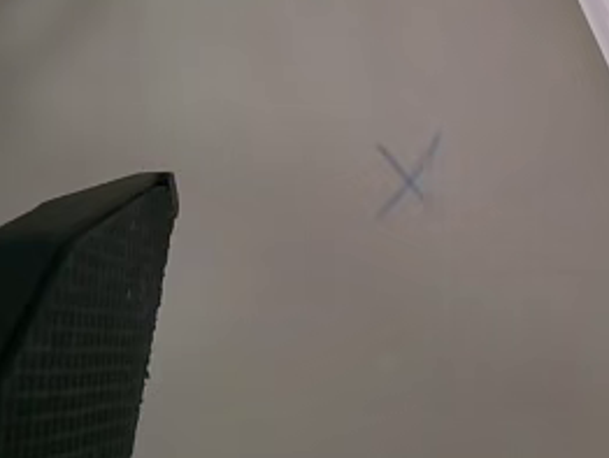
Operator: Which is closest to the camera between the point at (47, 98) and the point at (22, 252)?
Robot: Looks like the point at (22, 252).
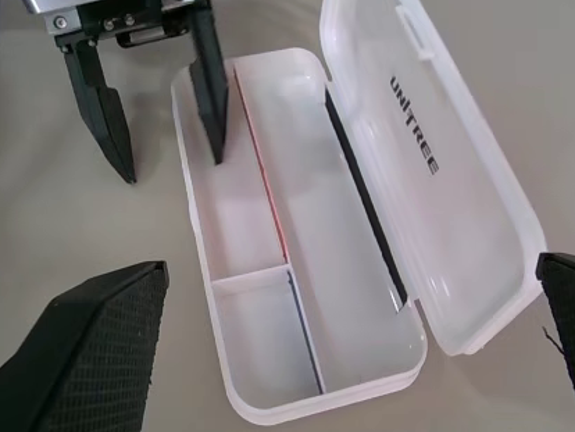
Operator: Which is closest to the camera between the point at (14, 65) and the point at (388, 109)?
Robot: Looks like the point at (388, 109).
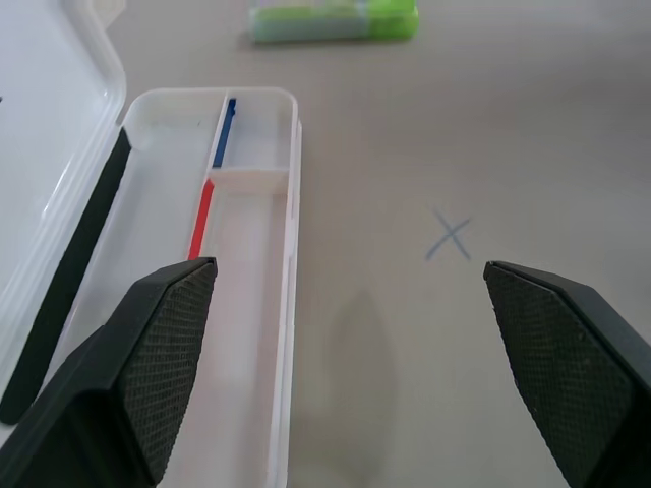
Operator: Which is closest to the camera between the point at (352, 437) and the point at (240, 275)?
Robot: Looks like the point at (352, 437).
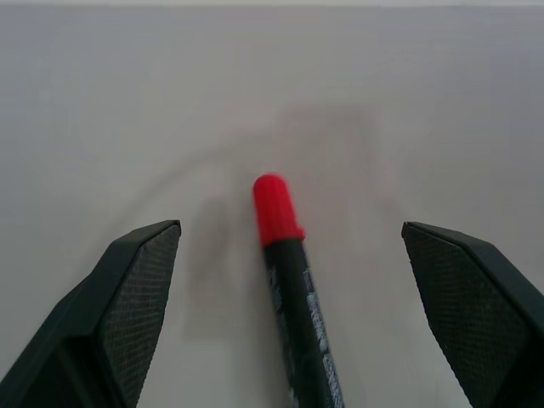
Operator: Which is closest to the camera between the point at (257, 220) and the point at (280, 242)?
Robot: Looks like the point at (280, 242).
